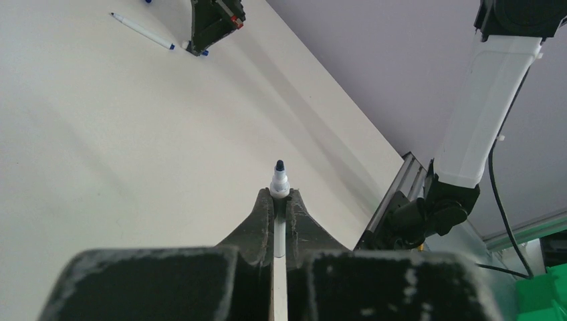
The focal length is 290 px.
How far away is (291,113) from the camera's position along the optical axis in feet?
1.71

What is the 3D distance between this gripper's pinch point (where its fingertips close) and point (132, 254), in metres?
0.12

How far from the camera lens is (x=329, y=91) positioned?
0.67 meters

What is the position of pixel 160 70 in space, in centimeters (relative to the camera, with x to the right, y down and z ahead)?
(-16.7, -12.2, 38.3)

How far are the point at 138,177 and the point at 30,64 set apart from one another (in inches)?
6.09

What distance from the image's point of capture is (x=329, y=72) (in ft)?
2.57

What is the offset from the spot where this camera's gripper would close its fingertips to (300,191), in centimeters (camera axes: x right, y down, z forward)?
(2.4, 2.6, 26.8)

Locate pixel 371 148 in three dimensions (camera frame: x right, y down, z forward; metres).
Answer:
(0.193, -0.030, 0.641)

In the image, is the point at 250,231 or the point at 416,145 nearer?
the point at 250,231

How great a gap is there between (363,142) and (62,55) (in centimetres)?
53.2

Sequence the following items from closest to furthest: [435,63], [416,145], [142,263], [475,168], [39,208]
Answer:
[142,263] → [39,208] → [475,168] → [435,63] → [416,145]

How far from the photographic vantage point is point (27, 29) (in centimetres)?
30.1

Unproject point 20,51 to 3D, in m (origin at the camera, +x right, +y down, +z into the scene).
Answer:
(-0.263, -0.109, 0.283)

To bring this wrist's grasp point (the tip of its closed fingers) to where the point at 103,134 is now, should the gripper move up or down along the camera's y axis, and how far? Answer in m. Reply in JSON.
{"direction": "up", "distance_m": 0.045}

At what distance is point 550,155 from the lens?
1.987 feet

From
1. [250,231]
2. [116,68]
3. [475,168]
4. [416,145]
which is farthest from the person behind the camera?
[416,145]

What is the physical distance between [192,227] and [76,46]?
0.25m

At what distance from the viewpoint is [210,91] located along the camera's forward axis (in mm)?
420

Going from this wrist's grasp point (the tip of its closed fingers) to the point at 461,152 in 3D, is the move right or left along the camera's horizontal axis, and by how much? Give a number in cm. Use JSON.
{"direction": "right", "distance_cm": 23.4}

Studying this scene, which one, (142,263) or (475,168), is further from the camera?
(475,168)

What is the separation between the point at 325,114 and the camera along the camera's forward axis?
1.964 ft

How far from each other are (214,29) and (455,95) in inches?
21.77

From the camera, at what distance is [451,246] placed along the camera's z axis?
610mm

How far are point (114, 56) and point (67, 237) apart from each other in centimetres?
23.1

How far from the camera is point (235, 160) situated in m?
0.38

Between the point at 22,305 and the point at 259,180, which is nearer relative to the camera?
the point at 22,305

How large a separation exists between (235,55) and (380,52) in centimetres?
38.2
